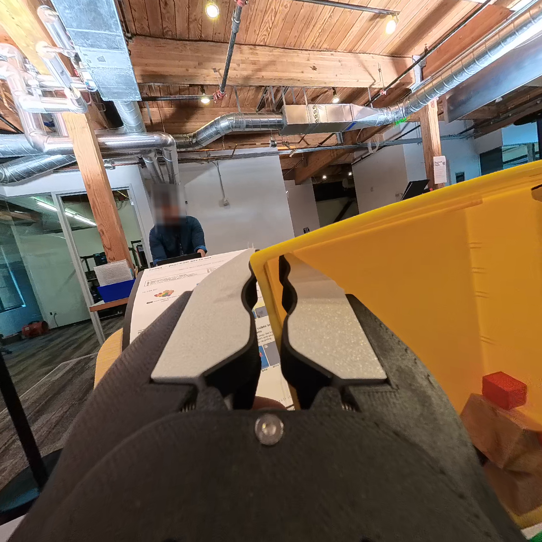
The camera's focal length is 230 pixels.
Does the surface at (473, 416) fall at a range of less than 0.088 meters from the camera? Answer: Nope.
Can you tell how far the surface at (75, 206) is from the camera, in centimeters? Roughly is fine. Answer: 362
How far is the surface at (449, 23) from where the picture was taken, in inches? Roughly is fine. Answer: 119
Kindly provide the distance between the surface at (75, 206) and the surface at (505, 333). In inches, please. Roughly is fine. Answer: 192
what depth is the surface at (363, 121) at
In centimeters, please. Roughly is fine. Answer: 360
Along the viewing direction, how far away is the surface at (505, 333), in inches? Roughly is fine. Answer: 8
